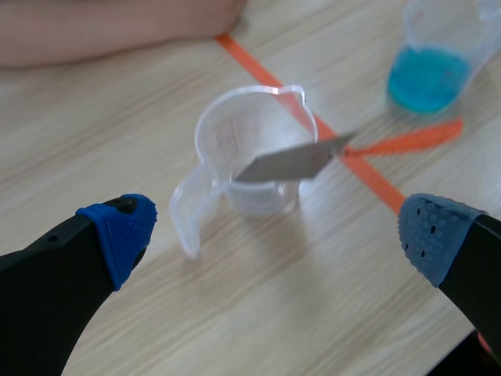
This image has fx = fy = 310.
1. Judging by the image, how wide do you think the liquid is?
Options: 134 millimeters | 71 millimeters
71 millimeters
2. So how far away from us is the cup located at <251, 121> in this picture?
Options: 273 millimeters | 405 millimeters
273 millimeters
